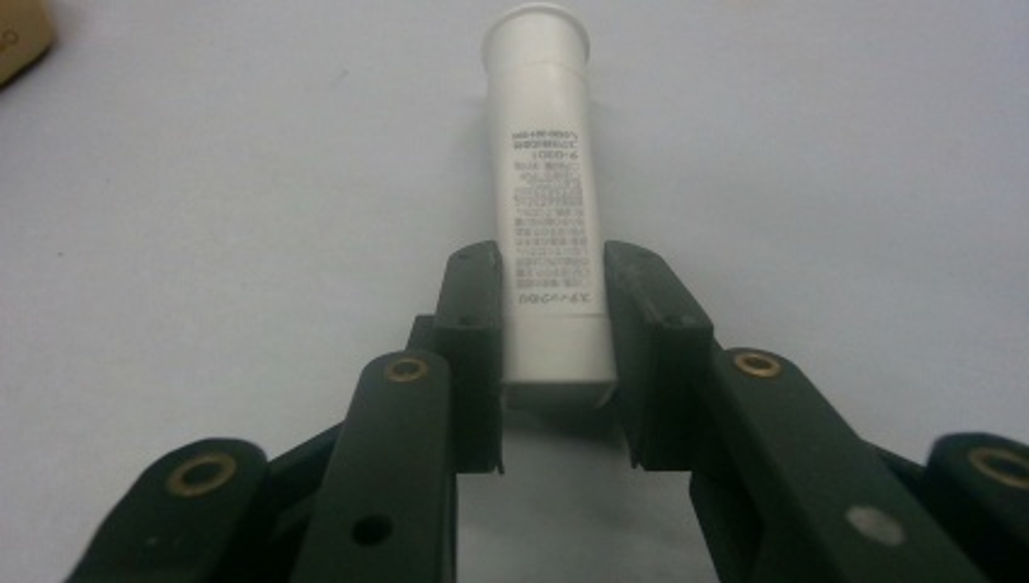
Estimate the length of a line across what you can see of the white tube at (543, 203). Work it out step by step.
Actual size ≈ 1.7 cm
Endpoints: (495, 206), (594, 200)
Size in the image = √((594 − 495)² + (206 − 200)²) = 99 px
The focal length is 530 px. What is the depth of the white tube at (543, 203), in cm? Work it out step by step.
Distance from the camera = focal length × actual size ÷ size in the image = 530 × 1.7 ÷ 99 = 9.1 cm
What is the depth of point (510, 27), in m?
0.107
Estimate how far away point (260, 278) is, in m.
0.118
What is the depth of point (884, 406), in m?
0.099
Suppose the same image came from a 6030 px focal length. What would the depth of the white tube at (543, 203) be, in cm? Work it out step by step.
Distance from the camera = focal length × actual size ÷ size in the image = 6030 × 1.7 ÷ 99 = 103.5 cm
